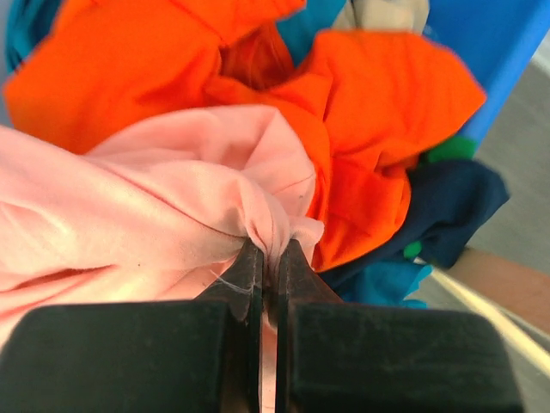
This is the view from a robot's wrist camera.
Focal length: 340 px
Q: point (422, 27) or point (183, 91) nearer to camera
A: point (183, 91)
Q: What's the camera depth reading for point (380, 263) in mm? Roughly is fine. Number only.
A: 235
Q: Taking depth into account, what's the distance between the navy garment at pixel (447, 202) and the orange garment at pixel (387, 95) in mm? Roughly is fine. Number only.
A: 81
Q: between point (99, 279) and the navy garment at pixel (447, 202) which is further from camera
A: navy garment at pixel (447, 202)
